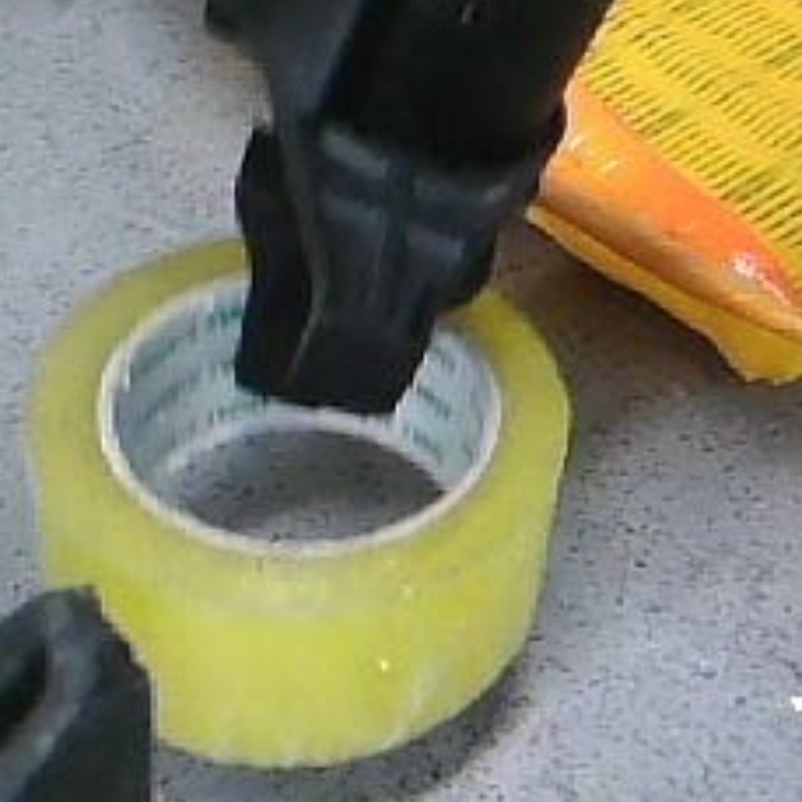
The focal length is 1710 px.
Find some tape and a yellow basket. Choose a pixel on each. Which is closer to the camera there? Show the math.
Tape: at (295, 649), depth ≈ 33.8 cm
Yellow basket: at (730, 68), depth ≈ 61.6 cm
Comparison: 33.8 < 61.6
Closer to the camera: tape
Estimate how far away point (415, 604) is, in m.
0.34
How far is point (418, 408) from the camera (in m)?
0.42
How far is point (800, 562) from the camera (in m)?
0.45
